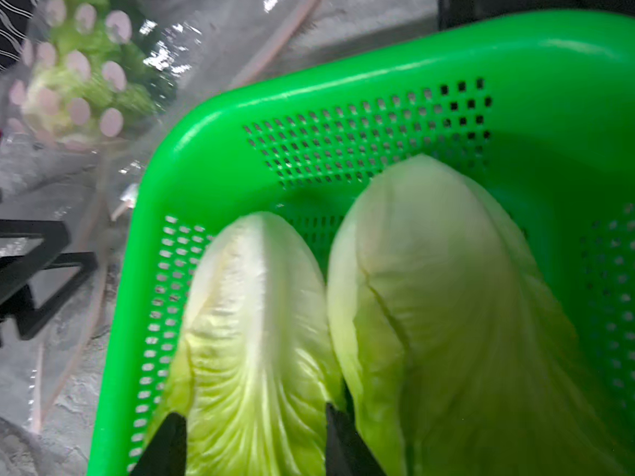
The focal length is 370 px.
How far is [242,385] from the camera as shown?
178mm

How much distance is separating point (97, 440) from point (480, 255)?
0.706ft

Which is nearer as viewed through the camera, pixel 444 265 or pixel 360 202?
pixel 444 265

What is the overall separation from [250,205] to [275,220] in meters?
0.063

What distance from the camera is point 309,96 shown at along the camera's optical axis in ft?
0.651

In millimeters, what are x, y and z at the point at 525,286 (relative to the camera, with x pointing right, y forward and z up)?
(75, 150, -16)

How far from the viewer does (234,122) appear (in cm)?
21.6

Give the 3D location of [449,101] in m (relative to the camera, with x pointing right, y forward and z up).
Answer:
(0.063, 0.192, 0.063)

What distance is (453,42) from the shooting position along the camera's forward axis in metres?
0.173

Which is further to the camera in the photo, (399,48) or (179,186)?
(179,186)

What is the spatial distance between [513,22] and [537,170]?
3.00 inches

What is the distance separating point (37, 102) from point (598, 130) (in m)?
0.435

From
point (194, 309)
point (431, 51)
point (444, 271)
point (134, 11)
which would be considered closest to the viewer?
point (444, 271)

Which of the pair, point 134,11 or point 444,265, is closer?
point 444,265

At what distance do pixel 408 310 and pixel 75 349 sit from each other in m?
0.343

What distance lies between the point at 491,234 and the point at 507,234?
0.010 meters

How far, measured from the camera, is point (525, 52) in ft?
0.543

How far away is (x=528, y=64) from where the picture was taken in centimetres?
16.8

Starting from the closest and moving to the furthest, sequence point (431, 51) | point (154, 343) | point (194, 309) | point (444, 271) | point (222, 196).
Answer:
point (444, 271), point (431, 51), point (194, 309), point (154, 343), point (222, 196)

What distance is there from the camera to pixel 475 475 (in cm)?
12.5

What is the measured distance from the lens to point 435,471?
4.95 inches

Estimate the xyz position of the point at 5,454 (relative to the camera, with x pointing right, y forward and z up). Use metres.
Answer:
(-0.329, 0.345, -0.215)

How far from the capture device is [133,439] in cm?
20.1
